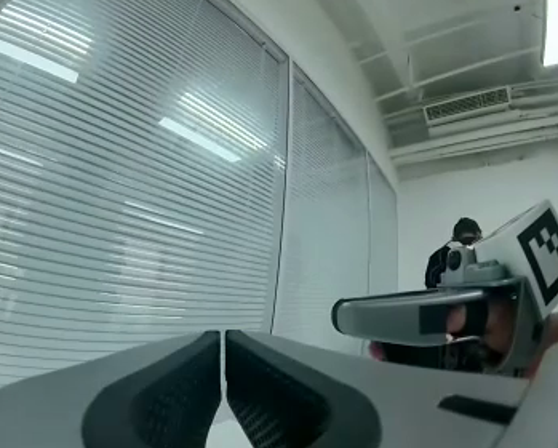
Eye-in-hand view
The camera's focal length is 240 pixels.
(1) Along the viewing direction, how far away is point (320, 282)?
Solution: About 116.2 centimeters
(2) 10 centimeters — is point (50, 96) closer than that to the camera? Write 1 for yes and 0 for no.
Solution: 0
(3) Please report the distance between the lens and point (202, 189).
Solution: About 66.7 centimeters
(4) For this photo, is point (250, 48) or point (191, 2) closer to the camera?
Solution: Point (191, 2)
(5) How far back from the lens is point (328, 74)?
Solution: About 159.1 centimeters
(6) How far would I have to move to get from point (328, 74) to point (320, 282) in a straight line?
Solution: About 141.6 centimeters
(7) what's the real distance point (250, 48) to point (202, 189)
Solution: About 74.5 centimeters
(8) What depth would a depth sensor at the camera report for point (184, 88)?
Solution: About 64.1 centimeters
